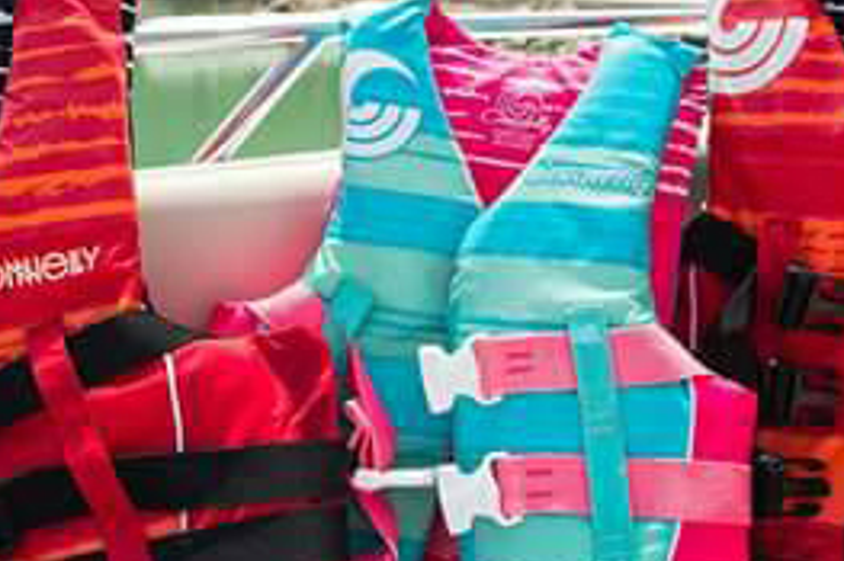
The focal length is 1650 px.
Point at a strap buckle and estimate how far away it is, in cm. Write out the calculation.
Location: (450, 492)
Opposite edges: (351, 476), (518, 514)
Apparent size = √((518 − 351)² + (514 − 476)²) = 171 px
Real size ≈ 10.5 cm
Depth = focal length × real size / apparent size = 1650 × 10.5 / 171 = 101.3 cm
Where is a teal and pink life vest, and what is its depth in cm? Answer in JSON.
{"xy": [534, 318], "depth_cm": 102.8}
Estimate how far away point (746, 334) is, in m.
1.058
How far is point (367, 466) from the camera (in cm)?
103.4
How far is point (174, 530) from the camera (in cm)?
95.2
